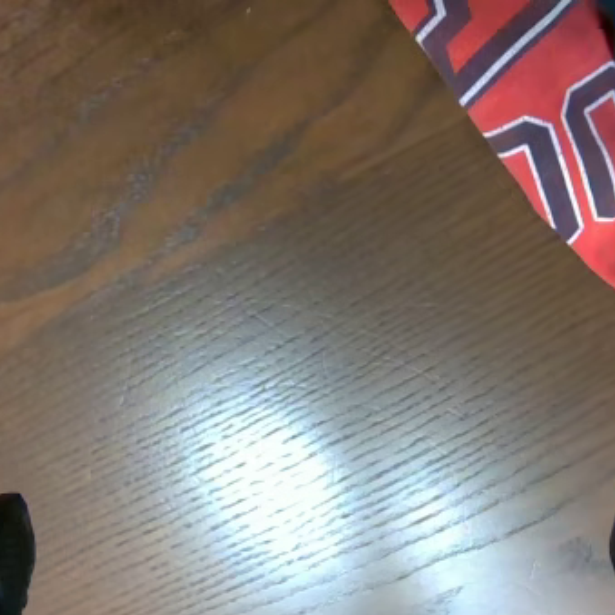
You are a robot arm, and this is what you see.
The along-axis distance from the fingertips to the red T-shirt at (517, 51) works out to 13 centimeters.
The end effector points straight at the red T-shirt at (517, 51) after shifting 6 centimeters to the right and 7 centimeters up.
